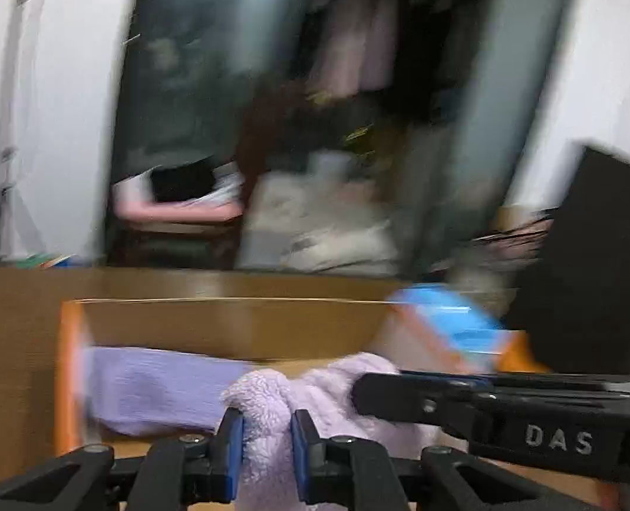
> The surface at 207,136 and the surface at 185,402: which of them is farther from the lens? Return JSON.
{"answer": "surface at 207,136"}
> Please report the distance between the lens and the surface at 150,98. Give it in metres. Return JSON.
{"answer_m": 1.65}
> Which is the far one, the surface at 32,199 or the surface at 319,89? Return JSON.
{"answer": "surface at 319,89"}
> In the actual world, the surface at 32,199 is how far from the surface at 560,110, in metres? Return JSON.
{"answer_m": 2.80}
> How far off is the surface at 560,110 from whoever took this picture, in metres? Return JSON.
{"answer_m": 2.29}
